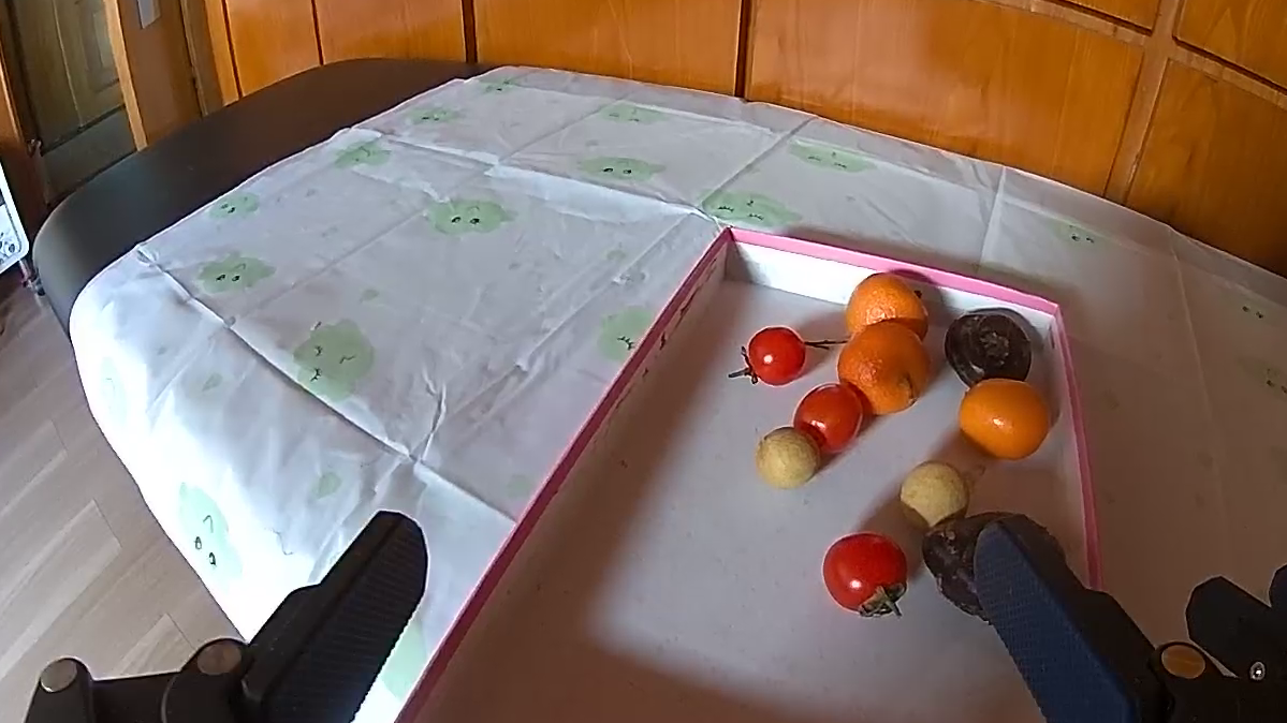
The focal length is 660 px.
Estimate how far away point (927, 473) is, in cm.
22.6
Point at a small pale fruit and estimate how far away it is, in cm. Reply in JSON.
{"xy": [933, 491], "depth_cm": 22.0}
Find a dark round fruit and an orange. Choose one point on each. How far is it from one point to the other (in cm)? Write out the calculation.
Dark round fruit: at (986, 341), depth ≈ 28.8 cm
Orange: at (886, 360), depth ≈ 26.3 cm
Offset in the image plane ≈ 5.8 cm
Depth offset = 28.8 - 26.3 = 2.5 cm
Distance = sqrt(offset in the image plane^2 + depth offset^2) = sqrt(5.8^2 + 2.5^2) = 6.3 cm
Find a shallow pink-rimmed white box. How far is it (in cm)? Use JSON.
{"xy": [664, 704], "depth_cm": 17.6}
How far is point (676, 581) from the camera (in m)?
0.21
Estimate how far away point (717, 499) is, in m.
0.24
